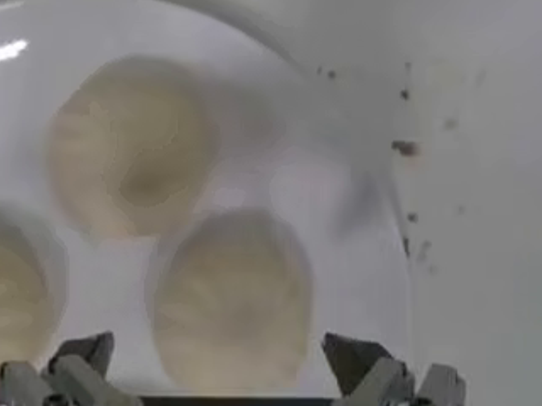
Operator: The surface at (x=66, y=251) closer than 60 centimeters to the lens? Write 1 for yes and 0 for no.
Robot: 1
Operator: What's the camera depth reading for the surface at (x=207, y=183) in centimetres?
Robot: 28.6 centimeters
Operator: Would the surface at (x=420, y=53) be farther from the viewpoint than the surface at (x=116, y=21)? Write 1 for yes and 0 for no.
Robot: 1
